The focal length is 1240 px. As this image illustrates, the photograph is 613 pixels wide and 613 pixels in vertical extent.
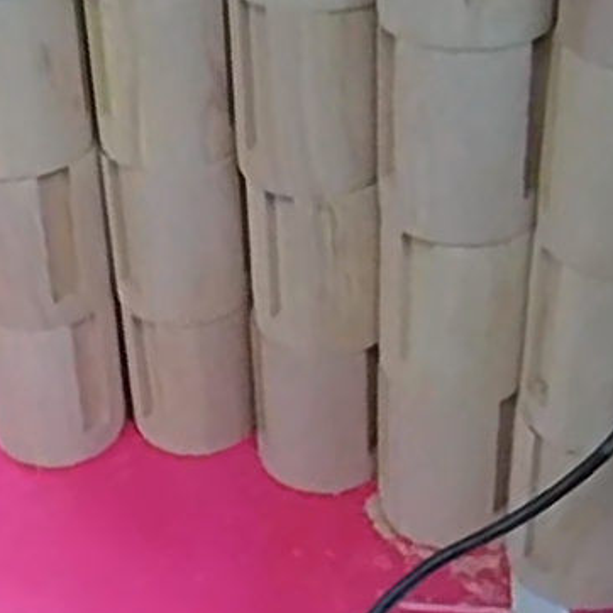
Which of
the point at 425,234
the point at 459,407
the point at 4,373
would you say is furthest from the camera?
the point at 4,373

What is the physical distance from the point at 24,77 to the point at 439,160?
0.21 meters

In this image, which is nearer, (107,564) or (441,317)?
(441,317)

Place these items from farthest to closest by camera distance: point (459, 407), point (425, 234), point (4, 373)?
point (4, 373) > point (459, 407) > point (425, 234)

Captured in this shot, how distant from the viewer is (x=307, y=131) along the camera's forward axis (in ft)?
1.89

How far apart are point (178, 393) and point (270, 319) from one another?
0.09m

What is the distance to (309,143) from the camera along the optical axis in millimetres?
579

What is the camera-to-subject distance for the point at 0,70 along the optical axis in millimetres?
589

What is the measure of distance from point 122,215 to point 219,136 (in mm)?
79

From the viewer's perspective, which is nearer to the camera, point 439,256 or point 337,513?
point 439,256

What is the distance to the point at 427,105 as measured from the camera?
1.740ft

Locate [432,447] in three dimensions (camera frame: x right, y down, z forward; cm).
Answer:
(6.6, 7.4, 65.7)

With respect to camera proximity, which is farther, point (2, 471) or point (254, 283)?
point (2, 471)

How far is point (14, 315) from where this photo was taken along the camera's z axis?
676 mm

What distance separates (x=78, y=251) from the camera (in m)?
0.67

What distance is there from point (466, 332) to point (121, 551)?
0.23m

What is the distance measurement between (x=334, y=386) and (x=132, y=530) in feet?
0.44

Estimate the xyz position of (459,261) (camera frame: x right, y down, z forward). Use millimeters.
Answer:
(71, -21, 570)

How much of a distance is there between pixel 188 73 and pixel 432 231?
5.69 inches

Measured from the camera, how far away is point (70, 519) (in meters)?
0.70

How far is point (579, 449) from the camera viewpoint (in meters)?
0.59

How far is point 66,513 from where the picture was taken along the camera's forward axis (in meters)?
0.70

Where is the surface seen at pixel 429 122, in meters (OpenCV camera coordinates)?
(0.054, -0.080, 0.534)
